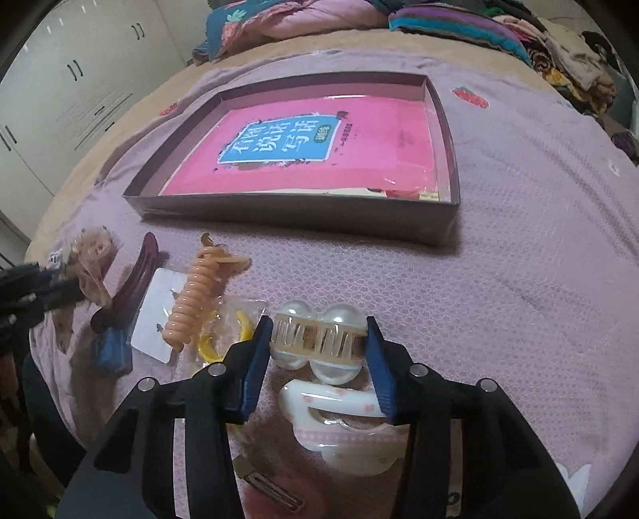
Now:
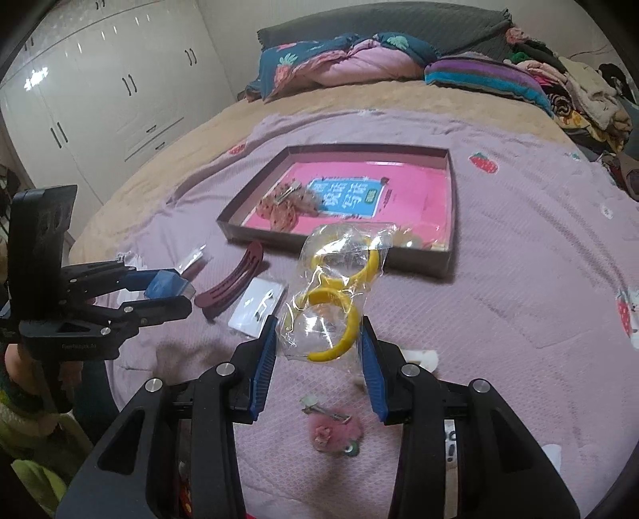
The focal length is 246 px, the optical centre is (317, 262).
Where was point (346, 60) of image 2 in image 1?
[301, 11]
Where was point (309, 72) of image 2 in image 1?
[259, 26]
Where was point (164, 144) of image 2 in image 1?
[113, 124]
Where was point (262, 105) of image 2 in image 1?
[209, 66]
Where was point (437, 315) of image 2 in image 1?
[441, 314]
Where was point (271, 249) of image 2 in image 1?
[185, 223]
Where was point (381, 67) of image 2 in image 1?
[339, 16]
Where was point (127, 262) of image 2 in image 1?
[58, 263]
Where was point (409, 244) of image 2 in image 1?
[385, 194]
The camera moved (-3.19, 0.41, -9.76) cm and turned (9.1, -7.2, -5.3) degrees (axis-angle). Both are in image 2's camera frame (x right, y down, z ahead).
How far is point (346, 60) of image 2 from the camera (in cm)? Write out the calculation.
Match in image 1: (301, 11)
Lens distortion: too large to triangulate
Estimated depth ≈ 94.0 cm
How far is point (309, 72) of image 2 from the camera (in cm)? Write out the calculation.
Match in image 1: (259, 26)
Lens distortion: too large to triangulate
Estimated depth ≈ 100.2 cm
